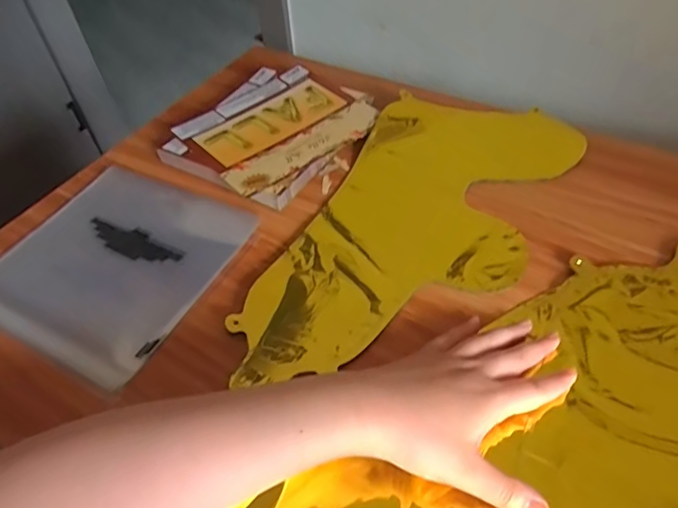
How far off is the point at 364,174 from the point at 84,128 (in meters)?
1.350

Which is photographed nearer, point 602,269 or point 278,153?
point 602,269

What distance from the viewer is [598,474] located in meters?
0.324

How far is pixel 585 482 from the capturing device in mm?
321

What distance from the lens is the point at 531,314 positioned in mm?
403

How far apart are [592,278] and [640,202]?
0.371 feet

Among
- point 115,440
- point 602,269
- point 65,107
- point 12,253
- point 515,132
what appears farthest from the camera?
point 65,107

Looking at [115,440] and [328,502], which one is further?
[328,502]

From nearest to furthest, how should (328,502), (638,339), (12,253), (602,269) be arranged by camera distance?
(328,502) → (638,339) → (602,269) → (12,253)

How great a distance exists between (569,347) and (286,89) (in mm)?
423

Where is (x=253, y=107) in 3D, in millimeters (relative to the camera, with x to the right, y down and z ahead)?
(-99, -170, 580)

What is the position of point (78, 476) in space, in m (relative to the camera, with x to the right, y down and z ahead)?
(-0.145, 0.123, 0.278)

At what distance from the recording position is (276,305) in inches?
16.37

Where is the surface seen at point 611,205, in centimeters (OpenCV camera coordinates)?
(25.8, -4.6, 47.4)

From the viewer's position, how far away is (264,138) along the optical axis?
540 mm

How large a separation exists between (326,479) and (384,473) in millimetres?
41

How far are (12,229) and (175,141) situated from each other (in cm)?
18.2

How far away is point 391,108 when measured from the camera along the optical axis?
0.547 metres

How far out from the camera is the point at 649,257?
1.406 ft

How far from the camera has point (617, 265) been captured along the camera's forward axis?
0.425 meters

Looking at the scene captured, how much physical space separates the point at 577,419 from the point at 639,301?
12.3 cm

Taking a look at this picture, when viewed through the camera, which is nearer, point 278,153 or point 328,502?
point 328,502

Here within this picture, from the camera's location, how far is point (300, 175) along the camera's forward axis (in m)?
0.507
